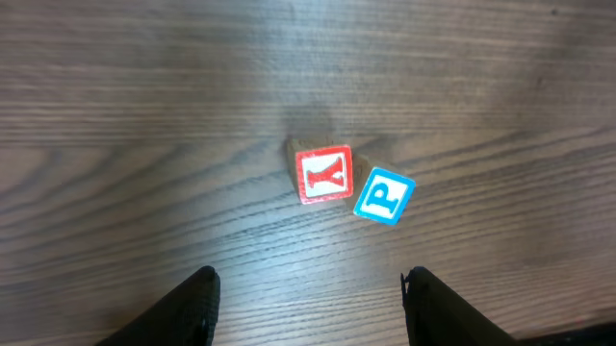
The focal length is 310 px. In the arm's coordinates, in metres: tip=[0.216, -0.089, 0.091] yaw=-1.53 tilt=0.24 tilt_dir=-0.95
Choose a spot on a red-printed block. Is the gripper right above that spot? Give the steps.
Red-printed block: pixel (323, 164)
Going straight down, the gripper lands at: (273, 175)
Offset right in the image: about 0.024 m
Offset up in the image: about 0.015 m
Image right, in the arm's axes = (cos(yaw), sin(yaw)) = (cos(-1.53), sin(-1.53)) = (0.041, -0.999)
Image up, in the arm's axes = (-sin(yaw), cos(yaw)) = (0.999, 0.041)
Move = offset right * image right + offset up * image up = 0.024 * (0.041, -0.999) + 0.015 * (0.999, 0.041) = (0.016, -0.023) m
New position = tip + move = (0.216, -0.089) + (0.016, -0.023) = (0.232, -0.112) m
Length of the move = sqrt(0.016^2 + (-0.023)^2) = 0.028 m
Lined up (within 0.02 m)? 0.028 >= 0.02, so no
